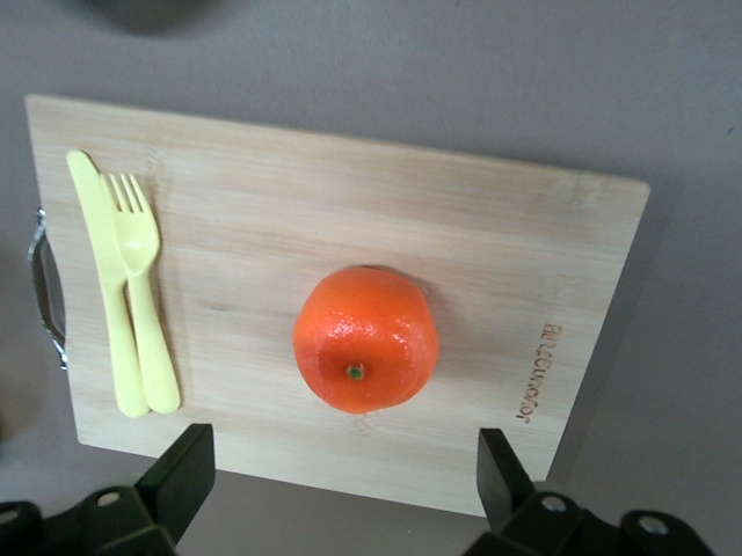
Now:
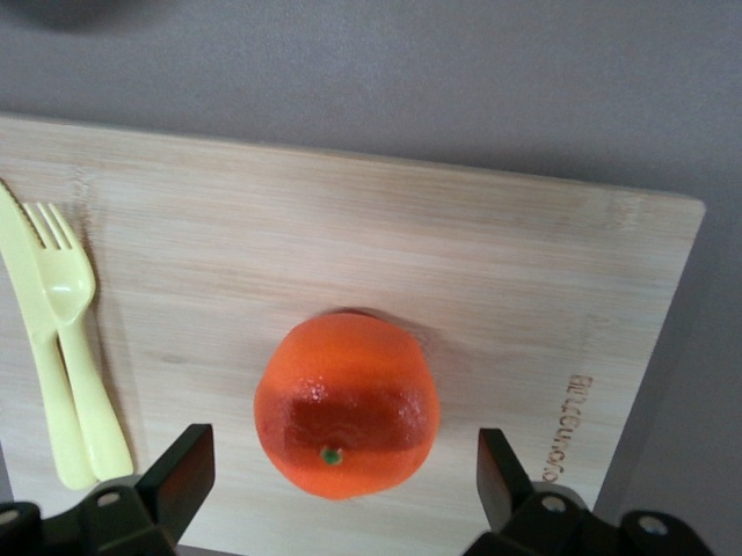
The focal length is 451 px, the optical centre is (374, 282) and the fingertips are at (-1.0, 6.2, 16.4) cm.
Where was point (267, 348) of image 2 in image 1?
[298, 298]
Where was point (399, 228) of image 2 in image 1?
[409, 201]
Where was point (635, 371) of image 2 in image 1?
[596, 321]
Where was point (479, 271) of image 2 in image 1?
[472, 237]
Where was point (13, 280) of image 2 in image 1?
[92, 239]
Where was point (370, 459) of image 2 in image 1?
[384, 377]
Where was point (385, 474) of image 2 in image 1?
[395, 389]
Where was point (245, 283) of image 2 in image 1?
[283, 243]
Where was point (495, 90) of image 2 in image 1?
[489, 92]
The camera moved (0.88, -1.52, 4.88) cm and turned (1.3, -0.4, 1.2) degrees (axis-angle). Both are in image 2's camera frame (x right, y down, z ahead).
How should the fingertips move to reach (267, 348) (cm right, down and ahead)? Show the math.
In image 1: (298, 298)
Lens distortion: small
Without the rotation = (298, 298) rotated by (-1.3, 0.4, -1.2) degrees = (302, 310)
Parallax in y = 310 - 348 = -38 px
Pixels from centre = 310 - 282 = 28 px
Depth = (focal length * move down - pixels from centre * move ahead) / parallax = (451 * (-1.52) - 28 * 4.88) / (-38) = (-685.52 - 136.64) / (-38) = -822.16 / (-38) = 21.6 cm
Right of the camera = (x - centre x) * depth / focal length = (267 - 374) * 21.6 / 451 = -5.1 cm
Down from the camera = (y - centre y) * depth / focal length = (348 - 282) * 21.6 / 451 = 3.2 cm
Offset = (right, down, depth) - fingertips = (-5.1, 3.2, 21.6) - (-1.0, 6.2, 16.4) = (-4.1, -3.0, 5.2) cm
Between the fingers? no
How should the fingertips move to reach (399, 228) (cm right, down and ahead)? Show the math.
In image 1: (409, 201)
Lens distortion: small
Without the rotation = (409, 201) rotated by (-1.3, 0.4, -1.2) degrees = (410, 211)
Parallax in y = 211 - 228 = -17 px
Pixels from centre = 211 - 282 = -71 px
Depth = (focal length * move down - pixels from centre * move ahead) / parallax = (451 * (-1.52) - (-71) * 4.88) / (-17) = (-685.52 - (-346.48)) / (-17) = -339.04 / (-17) = 19.9 cm
Right of the camera = (x - centre x) * depth / focal length = (399 - 374) * 19.9 / 451 = 1.1 cm
Down from the camera = (y - centre y) * depth / focal length = (228 - 282) * 19.9 / 451 = -2.4 cm
Offset = (right, down, depth) - fingertips = (1.1, -2.4, 19.9) - (-1.0, 6.2, 16.4) = (2.1, -8.6, 3.5) cm
Between the fingers? no
